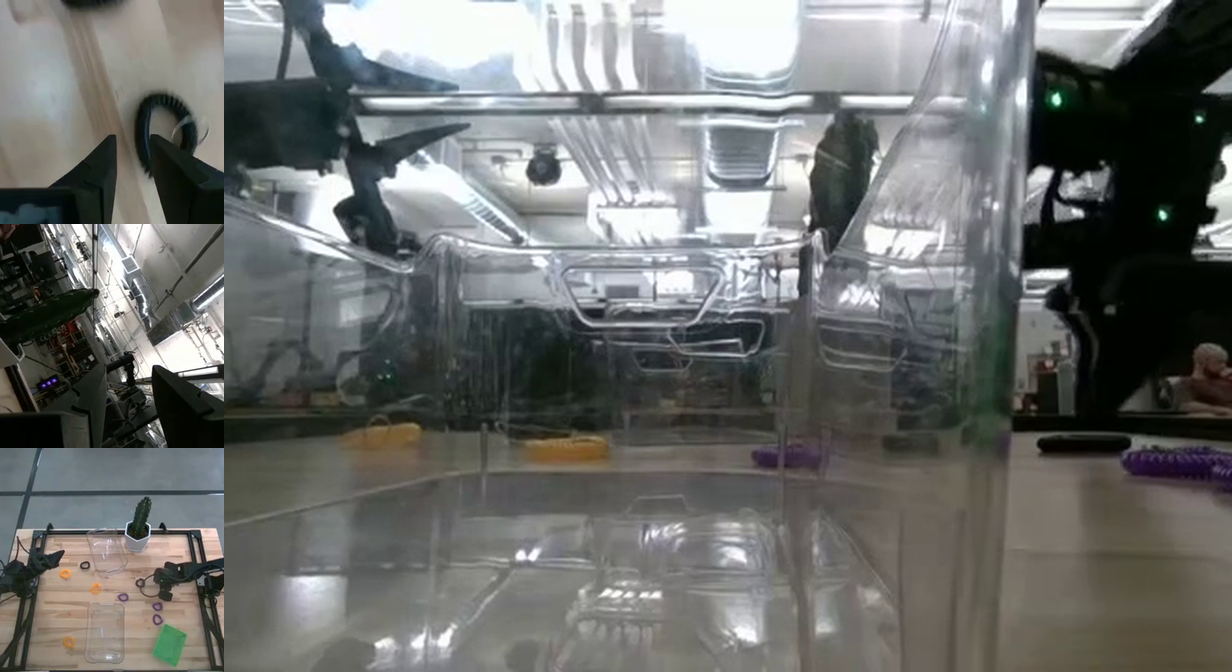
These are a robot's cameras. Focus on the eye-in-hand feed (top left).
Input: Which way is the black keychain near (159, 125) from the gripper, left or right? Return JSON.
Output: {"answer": "right"}
